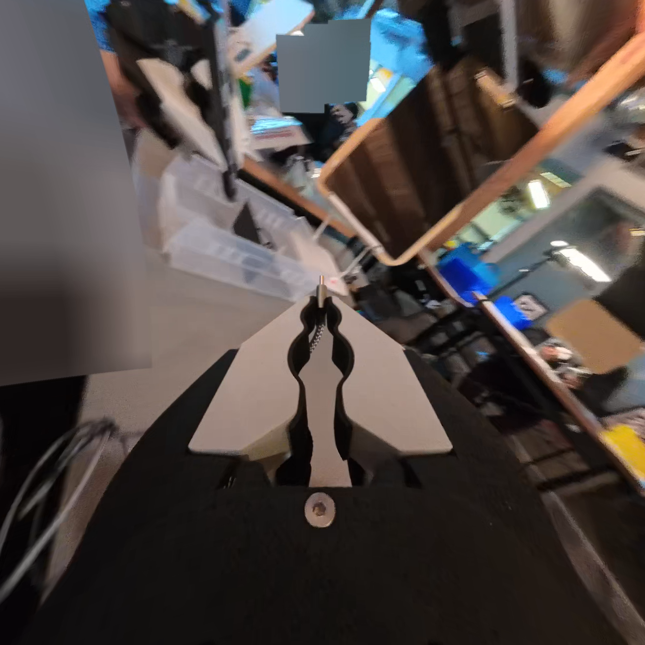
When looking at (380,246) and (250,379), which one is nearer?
(250,379)

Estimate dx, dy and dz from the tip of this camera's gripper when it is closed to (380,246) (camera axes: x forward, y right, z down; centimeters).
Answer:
(55.2, 15.2, -18.4)

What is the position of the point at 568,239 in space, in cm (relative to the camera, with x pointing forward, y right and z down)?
(333.6, 303.7, -102.1)

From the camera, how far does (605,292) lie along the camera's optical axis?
1303 millimetres

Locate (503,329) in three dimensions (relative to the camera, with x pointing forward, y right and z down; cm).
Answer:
(158.9, 106.0, 4.0)

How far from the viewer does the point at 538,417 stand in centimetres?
177.4

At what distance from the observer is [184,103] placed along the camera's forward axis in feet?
0.74

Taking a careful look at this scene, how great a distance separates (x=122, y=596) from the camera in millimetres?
41

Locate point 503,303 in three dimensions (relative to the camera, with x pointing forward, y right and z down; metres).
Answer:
(1.922, 1.285, -0.137)

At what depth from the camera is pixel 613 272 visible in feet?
10.17

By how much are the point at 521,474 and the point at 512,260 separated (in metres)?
4.47

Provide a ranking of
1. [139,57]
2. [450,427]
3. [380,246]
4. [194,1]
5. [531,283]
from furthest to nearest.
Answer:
1. [531,283]
2. [194,1]
3. [380,246]
4. [139,57]
5. [450,427]

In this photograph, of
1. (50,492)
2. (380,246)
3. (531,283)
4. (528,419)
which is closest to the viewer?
(50,492)

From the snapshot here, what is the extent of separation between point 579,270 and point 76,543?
2022mm

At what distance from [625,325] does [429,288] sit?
1025mm

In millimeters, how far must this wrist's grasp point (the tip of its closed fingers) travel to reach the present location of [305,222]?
550

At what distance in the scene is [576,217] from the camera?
3313mm

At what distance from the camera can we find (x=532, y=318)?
2.37m

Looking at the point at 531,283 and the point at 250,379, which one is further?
the point at 531,283

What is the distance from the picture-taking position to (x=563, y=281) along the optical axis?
322.7 centimetres

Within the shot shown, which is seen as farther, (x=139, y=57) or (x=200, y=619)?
(x=139, y=57)

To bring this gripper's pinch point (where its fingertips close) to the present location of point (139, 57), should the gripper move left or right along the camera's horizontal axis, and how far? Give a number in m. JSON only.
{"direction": "left", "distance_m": 0.150}

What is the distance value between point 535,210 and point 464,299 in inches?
106.39

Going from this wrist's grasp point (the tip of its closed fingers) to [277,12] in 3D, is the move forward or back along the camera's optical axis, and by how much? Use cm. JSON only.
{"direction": "forward", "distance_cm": 50.4}

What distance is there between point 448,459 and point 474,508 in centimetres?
1.0

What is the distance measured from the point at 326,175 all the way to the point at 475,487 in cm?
79.4

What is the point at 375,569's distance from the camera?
43 millimetres
